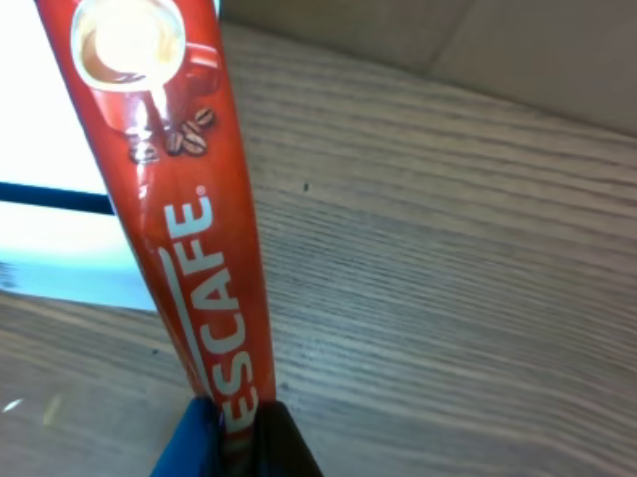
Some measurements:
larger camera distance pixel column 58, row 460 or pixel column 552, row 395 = pixel column 552, row 395
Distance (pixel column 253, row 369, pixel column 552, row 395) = 19 centimeters
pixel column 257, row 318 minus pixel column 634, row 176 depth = -18 centimeters
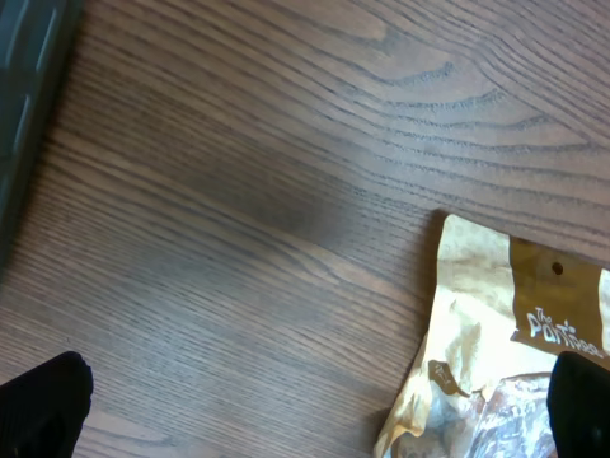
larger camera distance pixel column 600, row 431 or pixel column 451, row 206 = pixel column 451, row 206
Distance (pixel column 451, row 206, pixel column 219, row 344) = 16 centimeters
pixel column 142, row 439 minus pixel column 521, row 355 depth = 6 centimeters
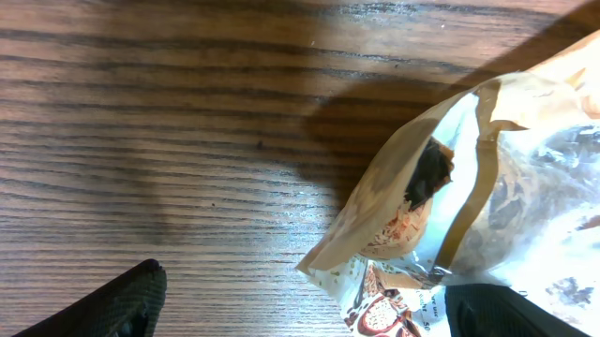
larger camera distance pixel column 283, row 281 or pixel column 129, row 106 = pixel column 283, row 281
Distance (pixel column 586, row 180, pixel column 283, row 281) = 9 centimeters
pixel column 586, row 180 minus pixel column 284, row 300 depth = -5 centimeters
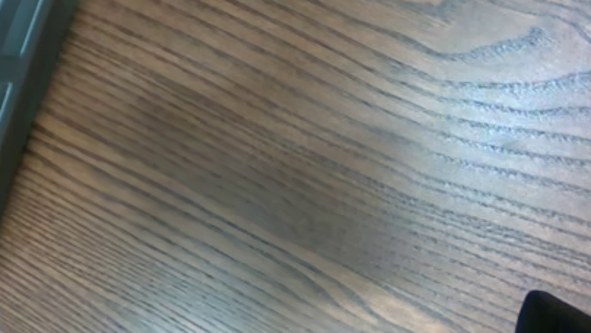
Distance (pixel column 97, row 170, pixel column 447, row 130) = 16 centimeters
